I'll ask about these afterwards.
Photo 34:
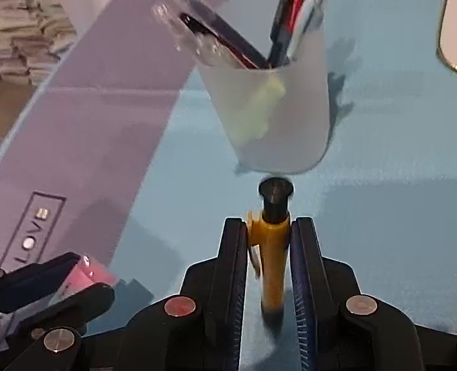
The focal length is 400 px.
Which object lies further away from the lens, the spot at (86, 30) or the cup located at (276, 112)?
spot at (86, 30)

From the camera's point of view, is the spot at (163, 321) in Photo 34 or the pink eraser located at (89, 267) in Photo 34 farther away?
pink eraser located at (89, 267) in Photo 34

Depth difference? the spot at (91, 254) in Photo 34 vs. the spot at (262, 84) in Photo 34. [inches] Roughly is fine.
3

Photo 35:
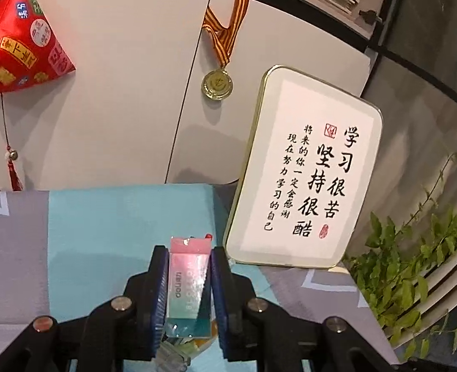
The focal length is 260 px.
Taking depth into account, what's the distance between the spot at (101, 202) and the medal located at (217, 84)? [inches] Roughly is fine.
13

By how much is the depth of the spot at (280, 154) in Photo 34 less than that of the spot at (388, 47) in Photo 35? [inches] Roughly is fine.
14

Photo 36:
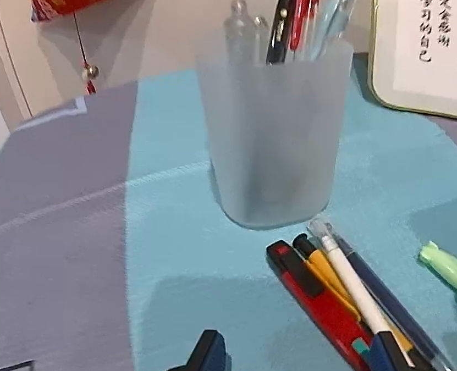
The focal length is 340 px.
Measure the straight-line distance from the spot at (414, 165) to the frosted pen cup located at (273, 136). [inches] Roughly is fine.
5

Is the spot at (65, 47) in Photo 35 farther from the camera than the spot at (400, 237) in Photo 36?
yes

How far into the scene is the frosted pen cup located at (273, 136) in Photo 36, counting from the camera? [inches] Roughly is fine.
6

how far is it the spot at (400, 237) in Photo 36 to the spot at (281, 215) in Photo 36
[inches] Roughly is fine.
3

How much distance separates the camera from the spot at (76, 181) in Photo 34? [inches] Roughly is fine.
12

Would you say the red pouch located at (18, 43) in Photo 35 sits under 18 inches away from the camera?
yes

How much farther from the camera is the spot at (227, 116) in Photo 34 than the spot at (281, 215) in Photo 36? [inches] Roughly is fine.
2

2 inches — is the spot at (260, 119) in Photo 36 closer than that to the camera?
no

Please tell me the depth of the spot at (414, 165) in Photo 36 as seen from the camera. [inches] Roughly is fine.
8

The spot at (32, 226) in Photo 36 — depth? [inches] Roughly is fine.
8

